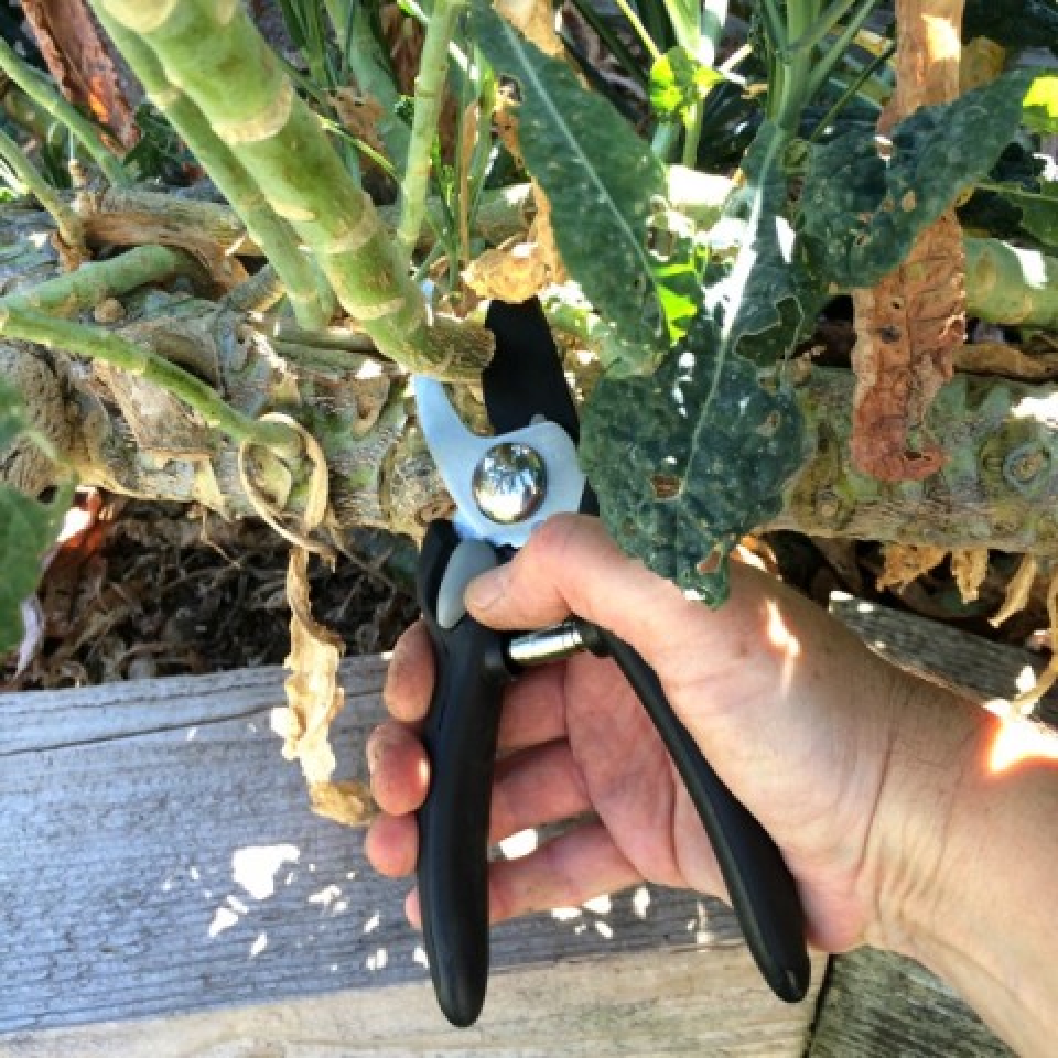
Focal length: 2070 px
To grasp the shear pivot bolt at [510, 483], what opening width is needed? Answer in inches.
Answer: approximately 0.8 in
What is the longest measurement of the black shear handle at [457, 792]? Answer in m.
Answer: approximately 0.137 m
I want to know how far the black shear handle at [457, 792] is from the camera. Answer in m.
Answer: approximately 0.565 m
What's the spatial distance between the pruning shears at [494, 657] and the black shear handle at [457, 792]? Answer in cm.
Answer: approximately 3.8 cm
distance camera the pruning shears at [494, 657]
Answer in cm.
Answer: approximately 57.0 cm
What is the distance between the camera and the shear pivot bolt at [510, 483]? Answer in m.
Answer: approximately 0.543 m
